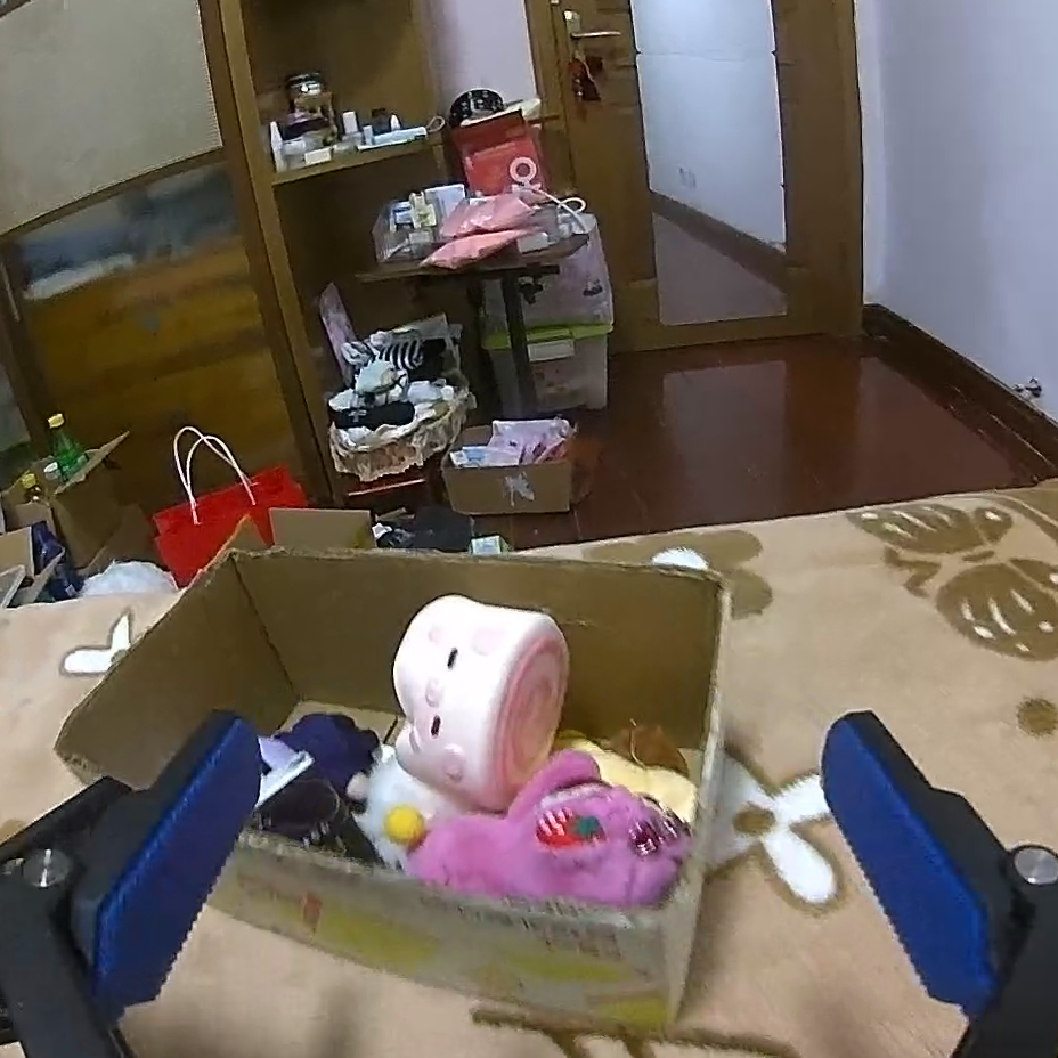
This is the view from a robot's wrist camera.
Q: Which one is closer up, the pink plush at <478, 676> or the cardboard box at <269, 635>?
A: the pink plush
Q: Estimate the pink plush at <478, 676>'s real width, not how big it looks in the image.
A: 6.3 centimeters
